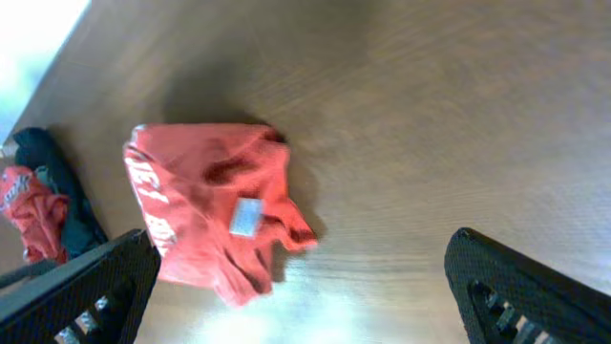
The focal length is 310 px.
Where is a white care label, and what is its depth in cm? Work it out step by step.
Pixel: (246, 215)
Endpoints: (242, 235), (251, 199)
Size in the image = √((251 − 242)² + (235 − 199)²) = 37 px
True size ≈ 3.4 cm
Distance from the camera = focal length × true size / size in the image = 310 × 3.4 / 37 = 28.5 cm
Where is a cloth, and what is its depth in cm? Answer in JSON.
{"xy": [200, 165], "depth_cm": 29.6}
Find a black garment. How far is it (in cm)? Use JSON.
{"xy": [39, 152], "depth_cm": 61.0}
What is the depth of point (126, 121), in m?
0.455
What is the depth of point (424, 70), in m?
0.214
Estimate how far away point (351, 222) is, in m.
0.284
